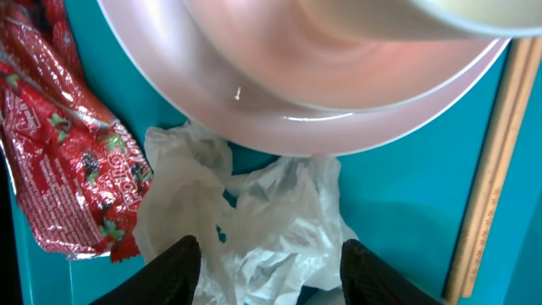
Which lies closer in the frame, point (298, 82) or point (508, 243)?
point (298, 82)

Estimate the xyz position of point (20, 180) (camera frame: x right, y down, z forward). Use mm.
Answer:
(-109, 12, 118)

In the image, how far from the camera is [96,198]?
5.30 inches

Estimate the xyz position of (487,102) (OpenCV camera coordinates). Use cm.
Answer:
(11.5, -2.7, 14.5)

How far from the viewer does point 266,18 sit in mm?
124

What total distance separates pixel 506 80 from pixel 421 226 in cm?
9.0

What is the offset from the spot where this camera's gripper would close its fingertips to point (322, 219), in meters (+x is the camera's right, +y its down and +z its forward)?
(0.022, -0.006, 0.019)

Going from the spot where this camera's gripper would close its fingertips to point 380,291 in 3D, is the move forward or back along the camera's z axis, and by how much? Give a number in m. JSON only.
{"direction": "back", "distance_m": 0.031}

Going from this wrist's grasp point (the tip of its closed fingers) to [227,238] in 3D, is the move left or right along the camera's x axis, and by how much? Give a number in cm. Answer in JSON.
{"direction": "left", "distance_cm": 1.8}

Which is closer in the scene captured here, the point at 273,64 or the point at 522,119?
the point at 273,64

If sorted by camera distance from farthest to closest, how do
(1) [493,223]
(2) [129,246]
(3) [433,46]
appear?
1. (1) [493,223]
2. (2) [129,246]
3. (3) [433,46]

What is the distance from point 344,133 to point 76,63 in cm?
13.1

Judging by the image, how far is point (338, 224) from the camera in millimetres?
118

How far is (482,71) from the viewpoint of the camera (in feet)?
0.39

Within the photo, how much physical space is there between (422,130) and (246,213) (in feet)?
0.34

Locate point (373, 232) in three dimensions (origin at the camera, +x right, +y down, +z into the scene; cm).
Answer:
(5.9, 4.7, 16.1)

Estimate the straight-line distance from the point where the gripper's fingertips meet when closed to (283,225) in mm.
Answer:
20

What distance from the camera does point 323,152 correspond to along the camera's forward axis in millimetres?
127

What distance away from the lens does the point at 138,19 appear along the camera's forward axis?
0.372ft

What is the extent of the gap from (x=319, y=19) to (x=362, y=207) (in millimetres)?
102

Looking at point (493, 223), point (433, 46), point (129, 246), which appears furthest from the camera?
point (493, 223)

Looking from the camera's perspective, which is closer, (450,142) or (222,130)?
(222,130)

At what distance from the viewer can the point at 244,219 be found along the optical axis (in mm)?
119

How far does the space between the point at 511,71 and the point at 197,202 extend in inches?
6.58

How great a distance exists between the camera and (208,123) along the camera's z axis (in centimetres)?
12.1

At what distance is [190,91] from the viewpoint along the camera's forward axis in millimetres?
121

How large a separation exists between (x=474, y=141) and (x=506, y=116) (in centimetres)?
1.9
